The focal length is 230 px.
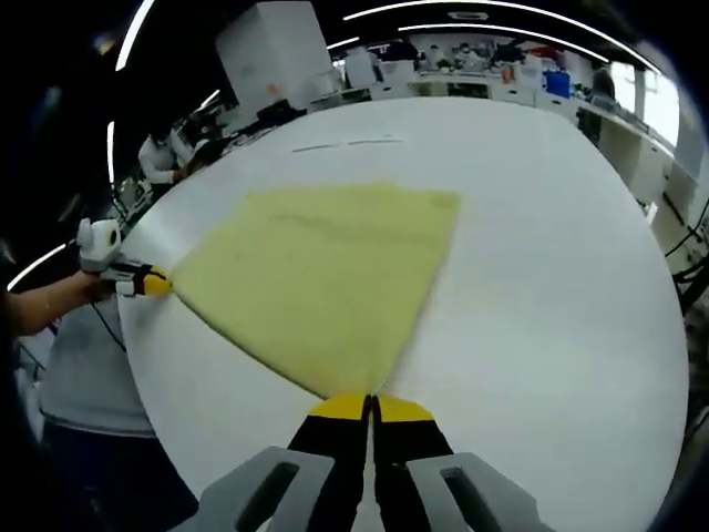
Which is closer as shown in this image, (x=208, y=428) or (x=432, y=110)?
(x=208, y=428)

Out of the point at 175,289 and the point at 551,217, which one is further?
the point at 175,289

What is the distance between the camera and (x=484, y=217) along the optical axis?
20.4cm

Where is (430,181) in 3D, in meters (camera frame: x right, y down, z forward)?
(0.079, -0.130, 0.265)

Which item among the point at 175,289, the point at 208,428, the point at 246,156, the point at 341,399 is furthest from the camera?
the point at 246,156

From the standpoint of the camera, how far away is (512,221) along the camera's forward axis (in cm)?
19.4

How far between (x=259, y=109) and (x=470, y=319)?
3.33 metres

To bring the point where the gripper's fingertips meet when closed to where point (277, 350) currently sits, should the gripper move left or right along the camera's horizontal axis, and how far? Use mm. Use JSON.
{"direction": "left", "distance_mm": 78}

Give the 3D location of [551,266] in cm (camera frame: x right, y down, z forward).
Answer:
(15.5, -1.6, 15.3)

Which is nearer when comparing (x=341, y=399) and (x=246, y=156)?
(x=341, y=399)

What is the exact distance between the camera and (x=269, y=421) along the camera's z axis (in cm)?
13.3

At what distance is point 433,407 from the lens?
0.12m

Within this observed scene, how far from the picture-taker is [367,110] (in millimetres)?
673

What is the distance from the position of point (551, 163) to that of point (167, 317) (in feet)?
2.02

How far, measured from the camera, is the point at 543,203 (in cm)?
20.0

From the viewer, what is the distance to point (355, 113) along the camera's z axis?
2.204 ft

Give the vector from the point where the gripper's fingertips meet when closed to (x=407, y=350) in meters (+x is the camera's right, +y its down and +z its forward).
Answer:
(0.015, -0.014, 0.018)

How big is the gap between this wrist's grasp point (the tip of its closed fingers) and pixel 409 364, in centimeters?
2.1

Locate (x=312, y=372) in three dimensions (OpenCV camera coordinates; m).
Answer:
(-0.035, 0.057, 0.144)

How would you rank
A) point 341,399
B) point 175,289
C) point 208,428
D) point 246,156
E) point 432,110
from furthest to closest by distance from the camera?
point 246,156 → point 432,110 → point 175,289 → point 208,428 → point 341,399

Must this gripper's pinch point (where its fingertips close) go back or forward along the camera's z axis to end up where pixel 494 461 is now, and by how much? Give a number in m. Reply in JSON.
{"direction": "back", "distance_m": 0.039}

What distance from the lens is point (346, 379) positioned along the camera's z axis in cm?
13.6

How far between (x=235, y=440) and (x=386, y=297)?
15.9cm

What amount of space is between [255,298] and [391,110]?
0.72 m

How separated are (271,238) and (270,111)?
291.3 centimetres

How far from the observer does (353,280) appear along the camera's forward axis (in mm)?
183

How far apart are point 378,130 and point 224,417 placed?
1.902ft
